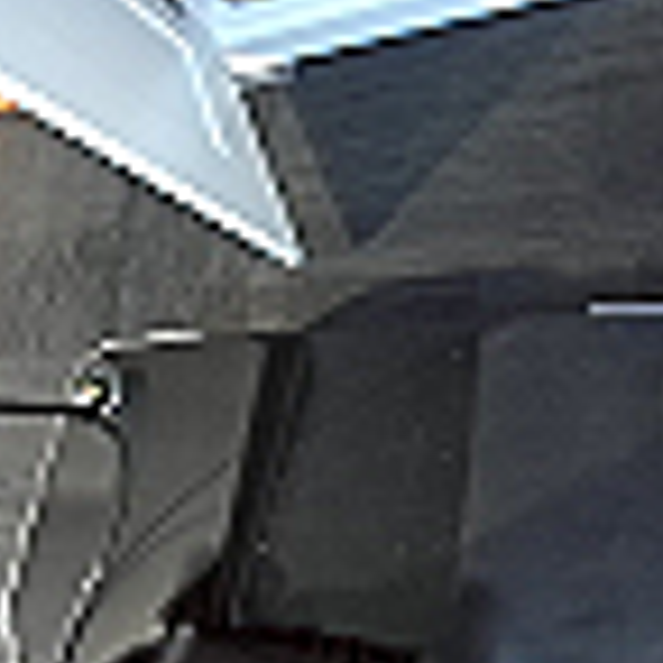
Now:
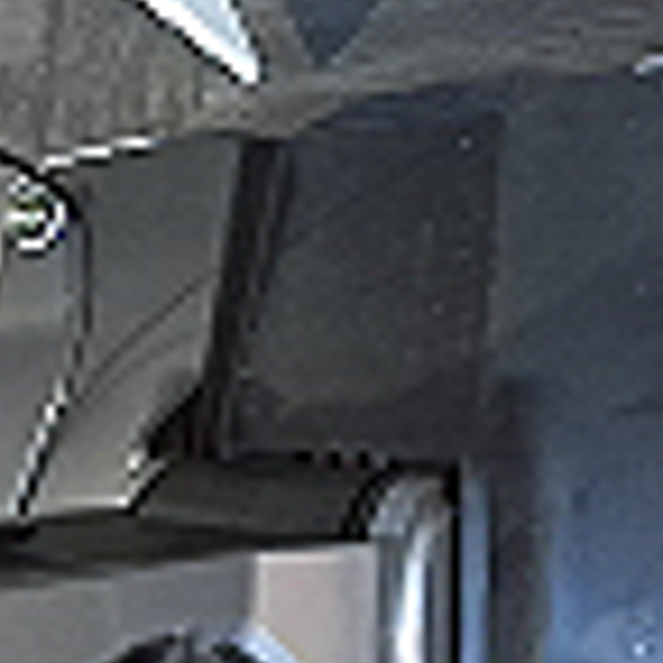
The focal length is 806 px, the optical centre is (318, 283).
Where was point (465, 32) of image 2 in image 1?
[482, 227]
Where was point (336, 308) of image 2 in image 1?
[338, 498]
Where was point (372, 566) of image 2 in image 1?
out of view
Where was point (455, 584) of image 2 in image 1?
out of view
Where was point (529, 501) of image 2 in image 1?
out of view
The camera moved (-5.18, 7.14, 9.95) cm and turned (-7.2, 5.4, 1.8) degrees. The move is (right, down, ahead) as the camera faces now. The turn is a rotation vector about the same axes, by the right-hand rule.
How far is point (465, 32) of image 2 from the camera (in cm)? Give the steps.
Match in image 1: (482, 227)
Lens distortion: small
With the camera's turn undone = (482, 227) rotated by (7.2, -5.4, -1.8) degrees = (403, 121)
Parallax in y = 121 - 32 = 89 px
Pixels from centre = 121 - 283 = -162 px
Depth = (focal length · move down - pixels from centre · move ahead) / parallax = (806 · 7.14 - (-162) · 9.95) / 89 = (5754.84 - (-1611.9)) / 89 = 7366.74 / 89 = 82.8 cm
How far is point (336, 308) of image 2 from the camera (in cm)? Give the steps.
Match in image 1: (338, 498)
Lens distortion: small
With the camera's turn undone = (338, 498) rotated by (7.2, -5.4, -1.8) degrees = (267, 393)
Parallax in y = 393 - 308 = 85 px
Pixels from centre = 393 - 283 = 110 px
Depth = (focal length · move down - pixels from centre · move ahead) / parallax = (806 · 7.14 - 110 · 9.95) / 85 = (5754.84 - 1094.5) / 85 = 4660.34 / 85 = 54.8 cm
